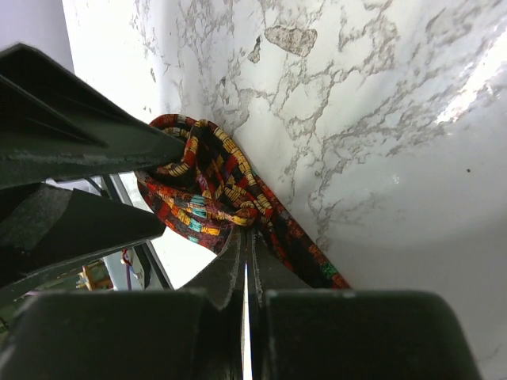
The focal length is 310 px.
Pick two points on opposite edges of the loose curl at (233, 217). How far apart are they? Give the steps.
Physical size ≈ 4.5 cm
Opposite edges: (200, 245), (269, 188)
Apparent size = sqrt((269 - 200)^2 + (245 - 188)^2) = 89 px
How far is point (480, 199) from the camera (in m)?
0.07
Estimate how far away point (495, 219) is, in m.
0.07
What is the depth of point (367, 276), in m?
0.11
